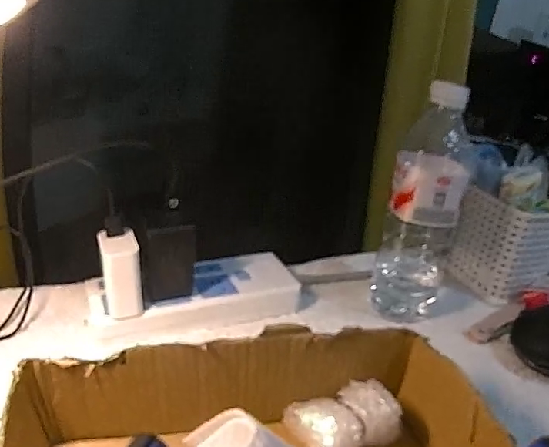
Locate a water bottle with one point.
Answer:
(424,226)

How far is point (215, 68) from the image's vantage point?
2.725 feet

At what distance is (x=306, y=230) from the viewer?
1106 millimetres

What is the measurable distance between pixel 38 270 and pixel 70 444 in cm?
57.9

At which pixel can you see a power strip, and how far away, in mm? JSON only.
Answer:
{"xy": [201, 295], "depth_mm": 395}

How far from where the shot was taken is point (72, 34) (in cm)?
64.8

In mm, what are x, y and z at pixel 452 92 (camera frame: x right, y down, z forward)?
(141, -113, 361)

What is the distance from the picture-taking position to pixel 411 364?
0.309m

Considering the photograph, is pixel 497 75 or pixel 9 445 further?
pixel 497 75

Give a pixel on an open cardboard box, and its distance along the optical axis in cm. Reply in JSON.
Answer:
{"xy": [470, 403], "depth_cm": 24.7}

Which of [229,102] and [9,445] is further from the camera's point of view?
[229,102]

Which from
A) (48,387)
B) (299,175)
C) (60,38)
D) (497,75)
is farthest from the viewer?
(497,75)

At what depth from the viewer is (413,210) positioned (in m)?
0.386

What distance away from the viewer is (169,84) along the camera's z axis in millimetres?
786

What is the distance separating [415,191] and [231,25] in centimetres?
58.3

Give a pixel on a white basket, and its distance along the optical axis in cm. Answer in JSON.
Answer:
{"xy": [509, 249], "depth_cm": 45.2}

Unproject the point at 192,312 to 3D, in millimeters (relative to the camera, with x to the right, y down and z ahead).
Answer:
(-68, 71, 382)

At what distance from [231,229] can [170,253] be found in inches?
24.45

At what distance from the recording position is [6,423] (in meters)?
0.194

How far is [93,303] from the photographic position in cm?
37.4

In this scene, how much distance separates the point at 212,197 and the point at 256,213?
11.8 cm
